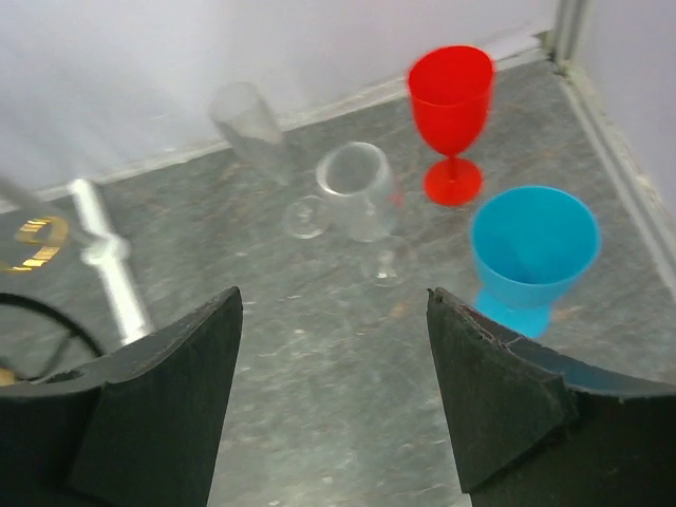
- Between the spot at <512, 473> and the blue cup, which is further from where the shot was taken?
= blue cup
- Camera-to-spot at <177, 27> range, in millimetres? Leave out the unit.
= 511
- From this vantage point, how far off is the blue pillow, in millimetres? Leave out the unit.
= no blue pillow in view
